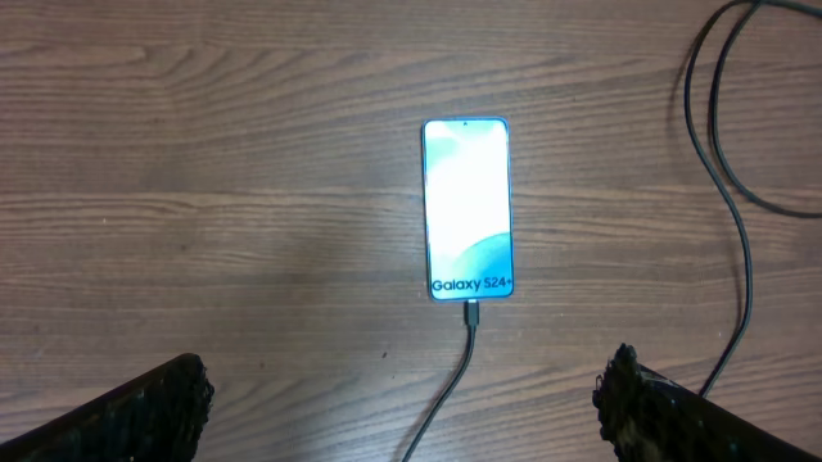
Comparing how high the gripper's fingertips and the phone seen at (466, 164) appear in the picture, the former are lower.
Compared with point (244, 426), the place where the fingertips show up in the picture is higher.
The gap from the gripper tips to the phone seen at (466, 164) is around 28.7 cm.
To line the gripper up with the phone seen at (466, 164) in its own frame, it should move 4.7 cm to the right and 3.6 cm down.
